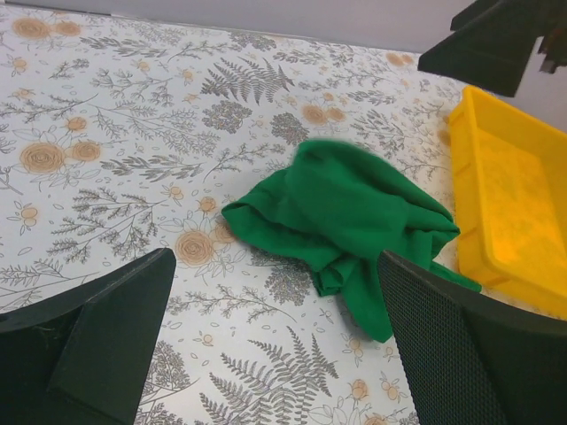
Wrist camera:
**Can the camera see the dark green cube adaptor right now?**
Nope.

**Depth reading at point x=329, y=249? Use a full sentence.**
The camera's distance to point x=329, y=249 comes out to 365 millimeters.

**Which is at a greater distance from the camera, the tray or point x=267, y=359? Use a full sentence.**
As for the tray and point x=267, y=359, the farther away is the tray.

